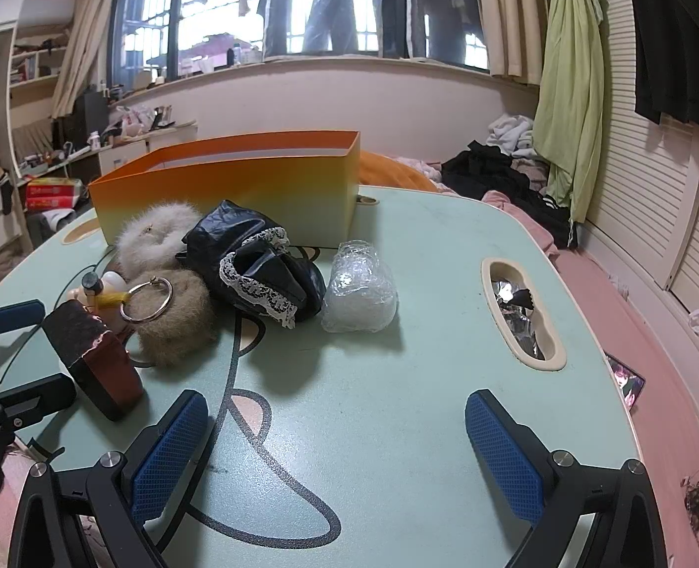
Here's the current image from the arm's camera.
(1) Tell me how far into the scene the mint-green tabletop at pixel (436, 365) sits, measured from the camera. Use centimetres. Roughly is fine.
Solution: Approx. 13 cm
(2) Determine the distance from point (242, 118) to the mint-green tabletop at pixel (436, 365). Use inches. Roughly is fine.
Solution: Approx. 64 in
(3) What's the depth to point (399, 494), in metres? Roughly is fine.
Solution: Approx. 0.08 m
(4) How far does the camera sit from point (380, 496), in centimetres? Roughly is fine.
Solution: Approx. 8 cm
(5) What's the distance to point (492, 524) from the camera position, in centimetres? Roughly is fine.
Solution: Approx. 7 cm
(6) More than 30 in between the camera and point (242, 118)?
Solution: Yes
